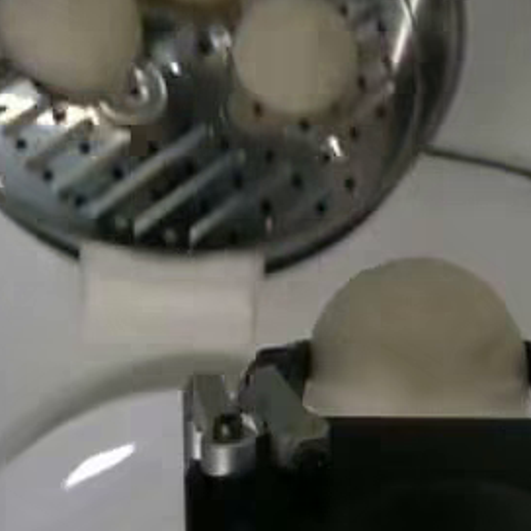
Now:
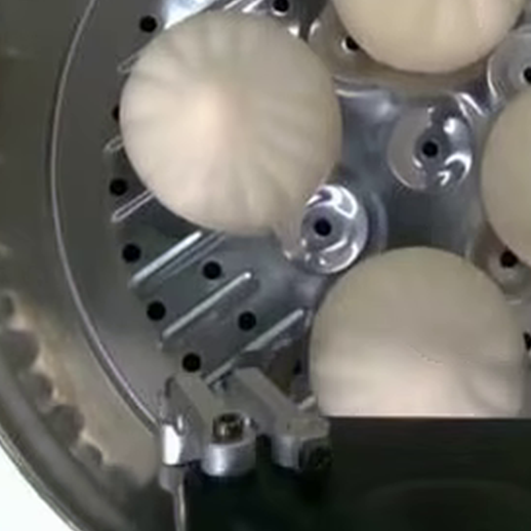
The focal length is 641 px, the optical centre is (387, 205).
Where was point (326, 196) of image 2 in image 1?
[136, 74]
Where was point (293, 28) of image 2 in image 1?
out of view
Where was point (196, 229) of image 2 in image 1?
[47, 95]
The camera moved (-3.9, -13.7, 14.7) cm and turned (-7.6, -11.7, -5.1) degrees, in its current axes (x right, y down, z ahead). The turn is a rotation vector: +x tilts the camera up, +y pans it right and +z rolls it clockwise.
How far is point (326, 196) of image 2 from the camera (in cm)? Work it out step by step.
Match in image 1: (136, 74)
Lens distortion: small
Without the rotation = (136, 74) rotated by (7.6, 11.7, 5.1) degrees = (287, -24)
Parallax in y = -24 − 196 = -220 px
Pixels from centre = -24 − 205 = -229 px
Depth = (focal length × move down − pixels from centre × move ahead) ÷ parallax = (641 × (-13.7) − (-229) × 14.7) ÷ (-220) = (-8781.7 − (-3366.3)) ÷ (-220) = -5415.4 ÷ (-220) = 24.6 cm
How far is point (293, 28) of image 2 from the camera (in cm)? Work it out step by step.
Match in image 1: out of view, so can't triangulate
Estimated depth ≈ 25.1 cm
